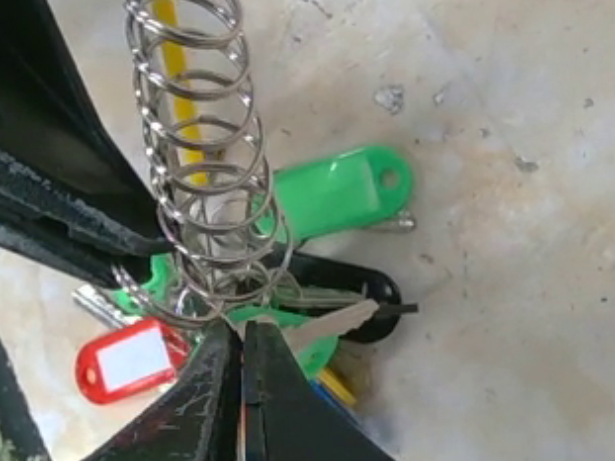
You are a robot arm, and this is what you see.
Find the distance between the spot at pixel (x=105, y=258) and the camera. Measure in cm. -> Roughly 13.6 centimetres from the viewpoint.
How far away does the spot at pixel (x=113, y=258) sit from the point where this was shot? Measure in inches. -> About 5.4 inches.
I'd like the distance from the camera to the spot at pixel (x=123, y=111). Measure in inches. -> It's roughly 10.3 inches from the lens.
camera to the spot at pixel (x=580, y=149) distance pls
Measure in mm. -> Its depth is about 213 millimetres.
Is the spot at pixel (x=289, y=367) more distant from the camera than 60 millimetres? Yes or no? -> yes
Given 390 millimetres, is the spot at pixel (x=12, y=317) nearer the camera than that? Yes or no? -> yes
